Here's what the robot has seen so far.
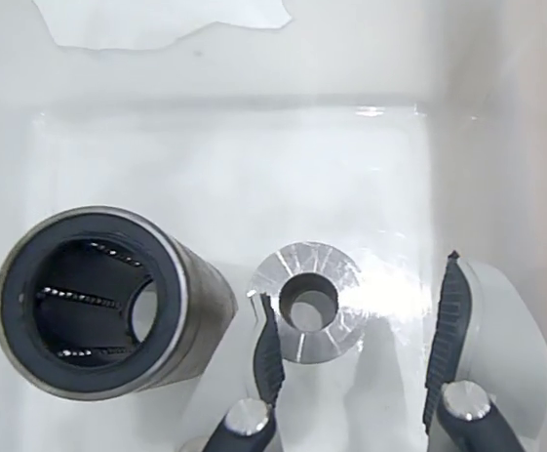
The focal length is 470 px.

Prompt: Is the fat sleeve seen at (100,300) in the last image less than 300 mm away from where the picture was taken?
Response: Yes.

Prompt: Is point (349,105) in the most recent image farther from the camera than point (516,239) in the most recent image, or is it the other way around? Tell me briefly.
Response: Point (349,105) in the most recent image is further.

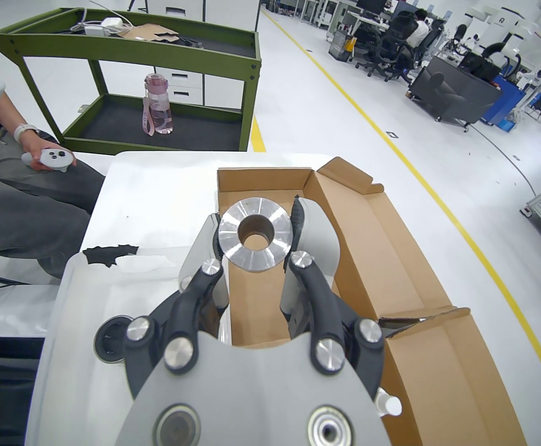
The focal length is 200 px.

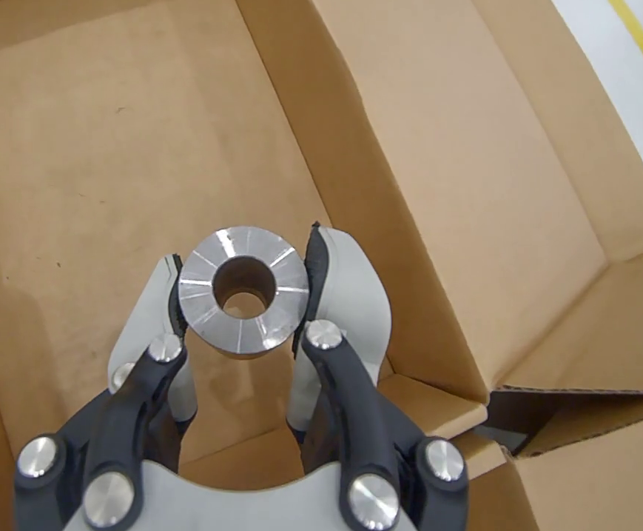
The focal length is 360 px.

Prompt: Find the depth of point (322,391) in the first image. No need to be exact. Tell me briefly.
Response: Around 185 mm.

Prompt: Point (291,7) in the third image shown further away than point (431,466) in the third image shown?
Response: Yes.

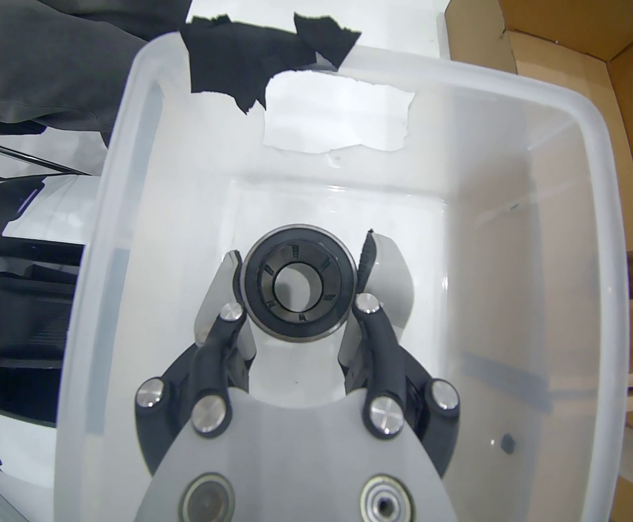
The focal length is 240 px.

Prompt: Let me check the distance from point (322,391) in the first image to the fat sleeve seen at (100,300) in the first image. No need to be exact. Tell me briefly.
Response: Around 88 mm.

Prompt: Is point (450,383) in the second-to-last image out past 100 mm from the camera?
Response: Yes.

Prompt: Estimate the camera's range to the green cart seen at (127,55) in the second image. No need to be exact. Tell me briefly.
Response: About 470 mm.

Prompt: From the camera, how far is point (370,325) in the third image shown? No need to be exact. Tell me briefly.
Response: 102 mm or so.

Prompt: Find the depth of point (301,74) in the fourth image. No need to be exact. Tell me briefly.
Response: Its depth is about 96 mm.

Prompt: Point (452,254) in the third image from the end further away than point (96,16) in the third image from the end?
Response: Yes.

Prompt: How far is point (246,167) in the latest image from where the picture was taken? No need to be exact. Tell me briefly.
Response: Somewhere near 175 mm.

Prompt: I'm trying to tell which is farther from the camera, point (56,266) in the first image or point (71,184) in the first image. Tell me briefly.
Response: Looks like point (71,184) in the first image.

